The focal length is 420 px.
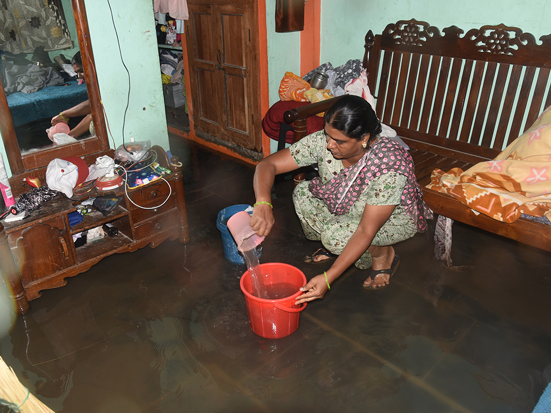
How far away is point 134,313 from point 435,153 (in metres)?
2.77

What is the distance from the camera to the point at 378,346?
2.40 meters

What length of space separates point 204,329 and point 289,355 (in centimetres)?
56

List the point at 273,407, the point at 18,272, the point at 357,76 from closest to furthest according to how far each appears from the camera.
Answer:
the point at 273,407, the point at 18,272, the point at 357,76

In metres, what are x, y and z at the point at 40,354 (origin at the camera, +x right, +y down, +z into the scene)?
(-1.33, 0.84, 2.40)

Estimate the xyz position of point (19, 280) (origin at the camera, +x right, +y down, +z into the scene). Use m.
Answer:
(-1.56, 0.45, 2.60)

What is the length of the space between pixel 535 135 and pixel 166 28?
4.94 m

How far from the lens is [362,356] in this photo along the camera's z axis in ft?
7.68

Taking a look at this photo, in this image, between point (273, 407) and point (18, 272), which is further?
point (18, 272)

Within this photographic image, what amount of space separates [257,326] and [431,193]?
1.49 m

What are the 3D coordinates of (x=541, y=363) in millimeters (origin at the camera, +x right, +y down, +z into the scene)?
(1449, 857, 2245)

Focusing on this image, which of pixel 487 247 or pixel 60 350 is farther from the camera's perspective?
pixel 487 247

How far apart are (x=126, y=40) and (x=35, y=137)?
36.7 inches

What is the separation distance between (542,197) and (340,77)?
92.2 inches

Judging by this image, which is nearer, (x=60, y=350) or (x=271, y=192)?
(x=60, y=350)

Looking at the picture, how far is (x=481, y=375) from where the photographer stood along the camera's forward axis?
2192 mm

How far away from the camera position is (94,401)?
83.2 inches

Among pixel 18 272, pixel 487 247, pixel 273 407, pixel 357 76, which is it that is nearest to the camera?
pixel 273 407

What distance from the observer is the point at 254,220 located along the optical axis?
2230mm

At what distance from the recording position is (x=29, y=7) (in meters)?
2.64

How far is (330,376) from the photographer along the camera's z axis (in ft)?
7.30

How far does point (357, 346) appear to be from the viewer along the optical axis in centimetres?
241

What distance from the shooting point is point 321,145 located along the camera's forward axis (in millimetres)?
2673
